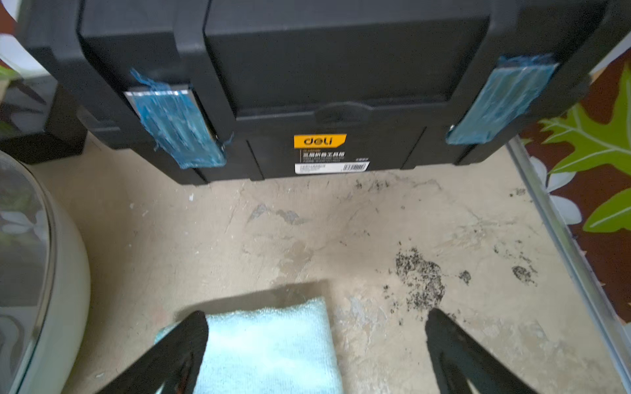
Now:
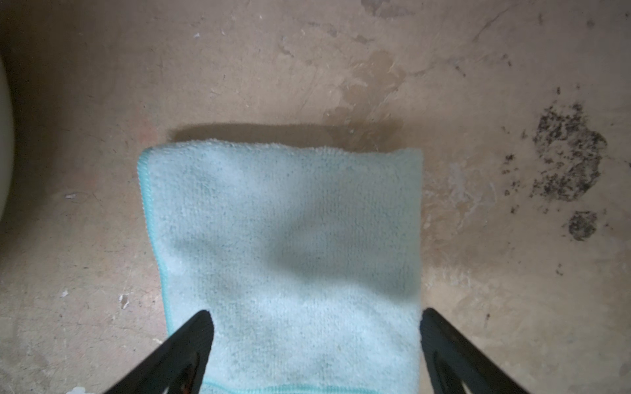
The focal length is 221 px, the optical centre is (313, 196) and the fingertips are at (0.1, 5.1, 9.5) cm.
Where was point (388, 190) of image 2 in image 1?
[305, 328]
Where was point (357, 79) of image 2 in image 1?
[287, 259]
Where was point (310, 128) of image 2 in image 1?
[262, 293]
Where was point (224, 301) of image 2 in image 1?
out of view
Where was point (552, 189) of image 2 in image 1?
[420, 303]
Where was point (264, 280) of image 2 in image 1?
out of view
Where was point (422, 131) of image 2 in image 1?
[329, 281]
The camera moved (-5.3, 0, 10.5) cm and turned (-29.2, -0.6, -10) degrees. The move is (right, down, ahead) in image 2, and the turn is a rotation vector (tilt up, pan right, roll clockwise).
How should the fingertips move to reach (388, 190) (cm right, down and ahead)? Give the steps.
Same point in image 1: (305, 328)
Lens distortion: small
Corrected for the turn = (305, 328) rotated by (29.2, 0.6, 10) degrees = (298, 200)
Parallax in x = 298 - 388 = -90 px
Pixels from centre = 298 - 313 = -15 px
Depth = (focal length · move right - pixels from centre · move ahead) / parallax = (221 · (-5.3) - (-15) · 10.5) / (-90) = (-1171.3 - (-157.5)) / (-90) = -1013.8 / (-90) = 11.3 cm
Right of the camera = (x - centre x) · depth / focal length = (388 - 313) · 11.3 / 221 = 3.8 cm
Down from the camera = (y - centre y) · depth / focal length = (190 - 196) · 11.3 / 221 = -0.3 cm
Offset = (right, down, depth) - fingertips = (3.8, -0.3, 11.3) - (0.1, 5.1, 9.5) = (3.7, -5.4, 1.8) cm
Would the fingertips close on that exact spot? no
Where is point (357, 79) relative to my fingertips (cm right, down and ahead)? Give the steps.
Same point in image 1: (287, 259)
Lens distortion: small
Corrected for the turn = (287, 259) rotated by (29.2, 0.6, 10) degrees = (289, 139)
Parallax in x = 289 - 357 = -68 px
Pixels from centre = 289 - 313 = -24 px
Depth = (focal length · move right - pixels from centre · move ahead) / parallax = (221 · (-5.3) - (-24) · 10.5) / (-68) = (-1171.3 - (-252)) / (-68) = -919.3 / (-68) = 13.5 cm
Right of the camera ≈ 2.6 cm
Down from the camera ≈ -6.7 cm
Offset = (right, down, depth) - fingertips = (2.6, -6.7, 13.5) - (0.1, 5.1, 9.5) = (2.5, -11.8, 4.0) cm
Would the fingertips close on that exact spot? no
